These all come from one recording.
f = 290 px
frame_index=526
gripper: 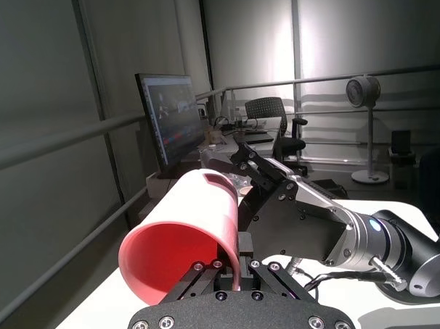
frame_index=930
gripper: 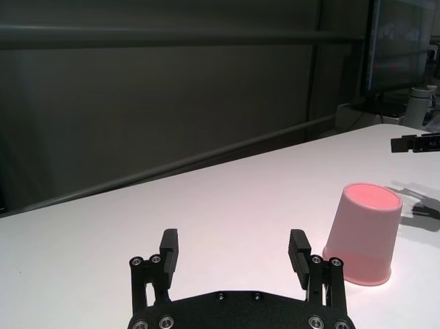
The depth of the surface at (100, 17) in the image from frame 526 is 1.39 m.
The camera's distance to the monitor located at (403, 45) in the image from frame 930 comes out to 1.14 m.
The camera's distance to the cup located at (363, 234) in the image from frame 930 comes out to 0.25 m.
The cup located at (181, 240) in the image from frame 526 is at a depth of 0.21 m.
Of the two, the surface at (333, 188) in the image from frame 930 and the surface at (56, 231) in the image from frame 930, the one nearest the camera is the surface at (56, 231) in the image from frame 930.
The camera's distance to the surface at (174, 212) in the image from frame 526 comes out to 0.15 m.
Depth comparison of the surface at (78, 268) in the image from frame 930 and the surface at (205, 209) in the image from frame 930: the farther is the surface at (205, 209) in the image from frame 930.
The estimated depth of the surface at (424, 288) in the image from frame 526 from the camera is 0.29 m.
